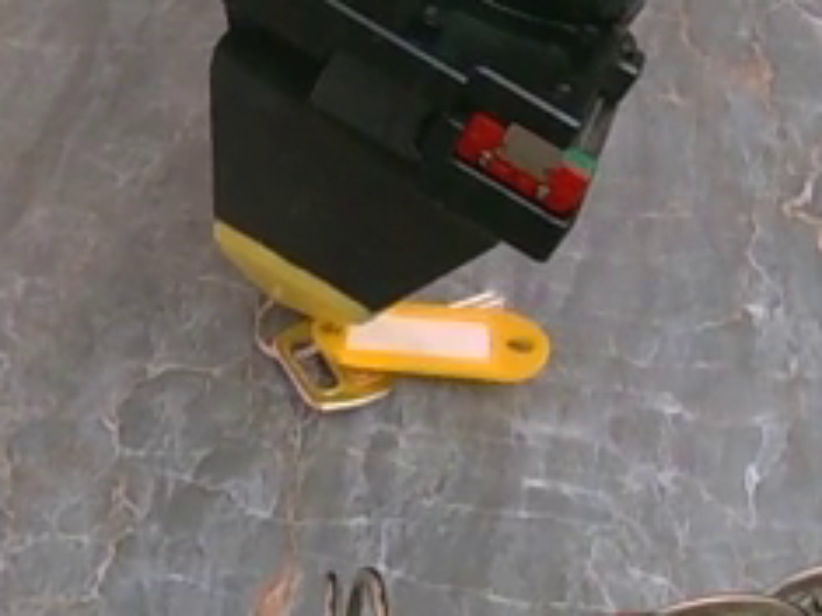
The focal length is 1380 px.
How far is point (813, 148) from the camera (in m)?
0.34
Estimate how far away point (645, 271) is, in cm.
31.0
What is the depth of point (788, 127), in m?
0.34
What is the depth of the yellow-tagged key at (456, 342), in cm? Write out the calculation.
True span ≈ 4.9 cm
Edge pixels: (315, 331), (546, 349)
Apparent span = √((546 - 315)² + (349 - 331)²) = 232 px
Distance = focal length · true span / apparent span = 1380 · 4.9 / 232 = 29.1 cm
